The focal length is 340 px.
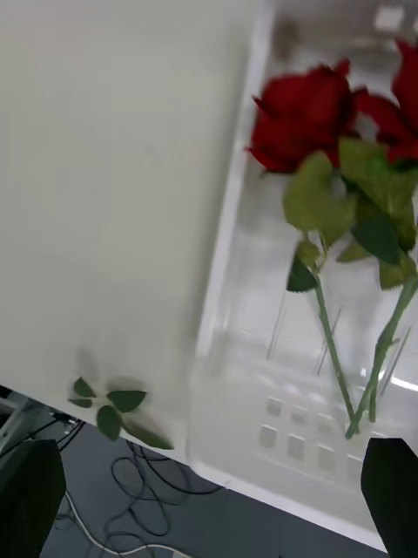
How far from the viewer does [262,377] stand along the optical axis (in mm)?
358

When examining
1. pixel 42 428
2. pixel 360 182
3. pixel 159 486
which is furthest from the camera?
pixel 159 486

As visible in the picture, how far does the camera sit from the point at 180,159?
0.327m

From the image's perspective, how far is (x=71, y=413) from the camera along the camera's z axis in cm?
47.0

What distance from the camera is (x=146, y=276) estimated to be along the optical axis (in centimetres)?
37.4

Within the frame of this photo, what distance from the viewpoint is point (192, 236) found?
0.345 metres

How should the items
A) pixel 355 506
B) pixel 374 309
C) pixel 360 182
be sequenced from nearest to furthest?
1. pixel 360 182
2. pixel 355 506
3. pixel 374 309

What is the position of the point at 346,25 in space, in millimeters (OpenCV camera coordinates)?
(96, -173, 230)

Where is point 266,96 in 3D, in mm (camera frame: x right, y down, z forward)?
(40, -118, 219)

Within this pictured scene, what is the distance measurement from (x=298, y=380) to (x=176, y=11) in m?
0.359

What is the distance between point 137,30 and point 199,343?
0.293 metres

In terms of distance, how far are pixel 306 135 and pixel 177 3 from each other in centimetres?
18.6

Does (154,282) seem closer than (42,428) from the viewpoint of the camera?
Yes

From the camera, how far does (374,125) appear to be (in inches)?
10.51

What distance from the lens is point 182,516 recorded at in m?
1.525

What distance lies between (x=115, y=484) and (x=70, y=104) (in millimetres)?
1730

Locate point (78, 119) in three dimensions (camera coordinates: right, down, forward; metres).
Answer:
(-0.128, -0.164, 0.346)

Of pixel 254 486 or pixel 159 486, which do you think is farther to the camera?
pixel 159 486

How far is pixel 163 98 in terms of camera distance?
0.316 m

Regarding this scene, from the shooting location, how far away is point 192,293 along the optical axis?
363mm

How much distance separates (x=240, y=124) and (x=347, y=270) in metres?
0.155

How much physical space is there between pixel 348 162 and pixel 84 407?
0.427 metres

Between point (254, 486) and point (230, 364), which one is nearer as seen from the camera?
point (254, 486)
